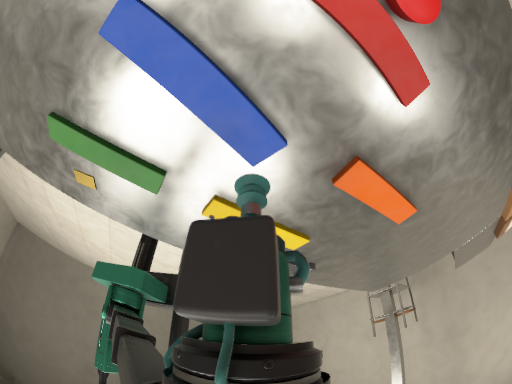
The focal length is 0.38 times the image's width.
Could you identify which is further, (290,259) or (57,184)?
(57,184)

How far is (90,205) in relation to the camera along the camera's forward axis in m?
0.373

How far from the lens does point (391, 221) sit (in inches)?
15.73

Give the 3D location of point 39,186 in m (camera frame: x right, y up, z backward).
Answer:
(-3.035, 0.077, -1.541)

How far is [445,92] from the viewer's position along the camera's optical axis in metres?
0.167

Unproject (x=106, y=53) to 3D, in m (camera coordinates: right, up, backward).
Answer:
(-0.187, 0.173, -0.151)

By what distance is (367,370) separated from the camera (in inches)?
95.98

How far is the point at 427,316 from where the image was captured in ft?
7.050

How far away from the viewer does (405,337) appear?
2278mm

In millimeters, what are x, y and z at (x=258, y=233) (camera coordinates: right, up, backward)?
(1, -13, -62)

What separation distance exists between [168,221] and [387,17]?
50.4 centimetres

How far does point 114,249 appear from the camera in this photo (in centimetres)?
264.2

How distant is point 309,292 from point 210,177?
14.739 ft

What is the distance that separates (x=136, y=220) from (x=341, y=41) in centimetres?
50.9

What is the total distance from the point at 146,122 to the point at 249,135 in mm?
146

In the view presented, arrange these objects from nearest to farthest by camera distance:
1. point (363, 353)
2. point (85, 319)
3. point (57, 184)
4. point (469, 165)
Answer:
point (469, 165), point (57, 184), point (363, 353), point (85, 319)

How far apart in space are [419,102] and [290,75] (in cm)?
19.4

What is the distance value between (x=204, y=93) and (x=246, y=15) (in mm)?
99

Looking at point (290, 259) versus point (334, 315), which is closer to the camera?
point (290, 259)

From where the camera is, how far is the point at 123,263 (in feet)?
10.224

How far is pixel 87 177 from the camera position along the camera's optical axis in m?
0.297

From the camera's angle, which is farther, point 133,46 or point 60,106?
point 60,106

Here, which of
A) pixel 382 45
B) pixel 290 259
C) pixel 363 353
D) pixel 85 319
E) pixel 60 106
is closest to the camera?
pixel 290 259
